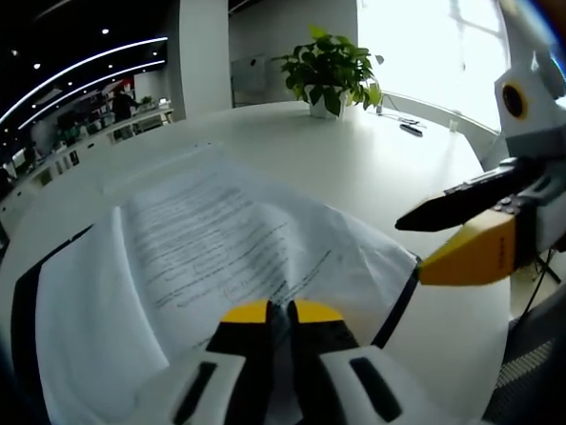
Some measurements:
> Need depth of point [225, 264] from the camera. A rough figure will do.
~15cm
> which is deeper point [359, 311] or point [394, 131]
Point [394, 131]
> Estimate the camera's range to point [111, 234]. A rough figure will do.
~17cm
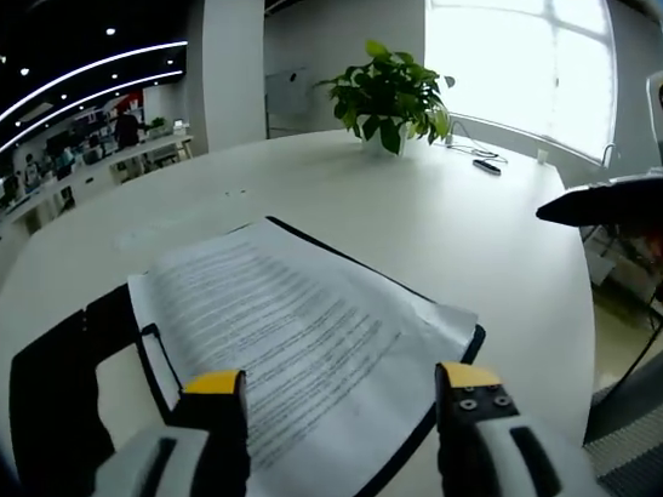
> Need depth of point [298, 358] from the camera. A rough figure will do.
~16cm
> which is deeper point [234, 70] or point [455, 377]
Point [234, 70]
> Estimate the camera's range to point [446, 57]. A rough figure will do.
~164cm
